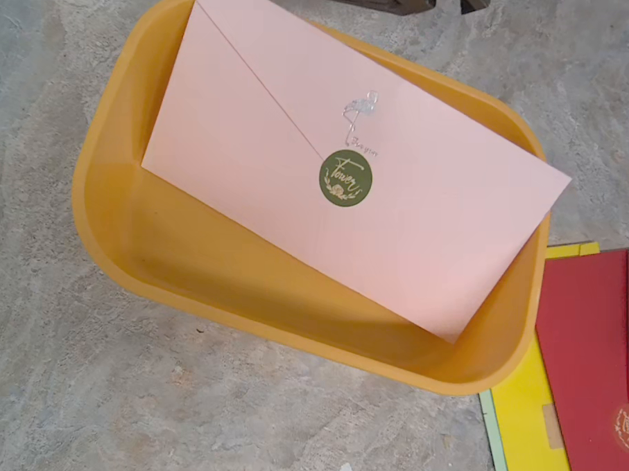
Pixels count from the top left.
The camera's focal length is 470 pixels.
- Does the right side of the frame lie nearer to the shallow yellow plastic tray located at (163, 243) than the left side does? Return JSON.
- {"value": "no"}
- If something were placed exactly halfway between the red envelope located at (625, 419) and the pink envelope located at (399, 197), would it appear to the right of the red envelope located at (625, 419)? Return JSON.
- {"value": "no"}
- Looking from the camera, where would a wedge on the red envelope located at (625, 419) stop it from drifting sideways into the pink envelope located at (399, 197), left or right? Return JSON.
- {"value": "left"}
